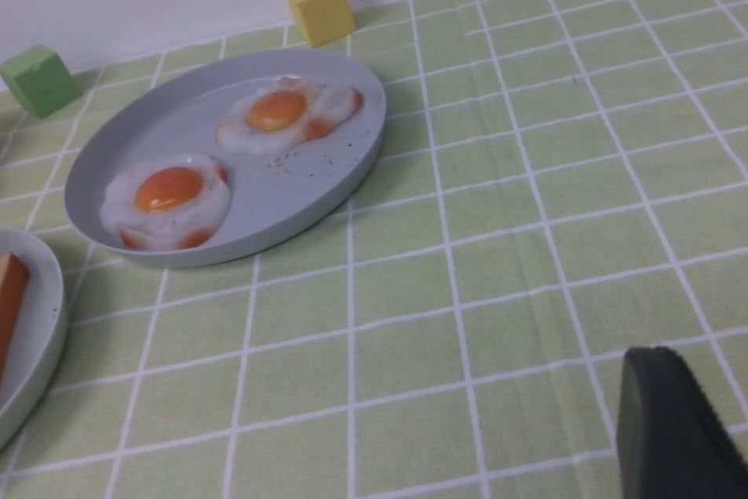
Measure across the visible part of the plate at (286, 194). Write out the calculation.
True span ≈ 18.3 cm
Edges: (75, 226), (384, 92)
Apparent span = √((384 - 75)² + (226 - 92)²) = 337 px
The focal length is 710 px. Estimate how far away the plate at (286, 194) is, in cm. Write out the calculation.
Depth = focal length × true span / apparent span = 710 × 18.3 / 337 = 38.6 cm
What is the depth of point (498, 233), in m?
0.34
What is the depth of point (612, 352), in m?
0.28
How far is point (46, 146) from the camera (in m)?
0.48
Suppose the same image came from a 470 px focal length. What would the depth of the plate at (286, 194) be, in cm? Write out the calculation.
Depth = focal length × true span / apparent span = 470 × 18.3 / 337 = 25.5 cm
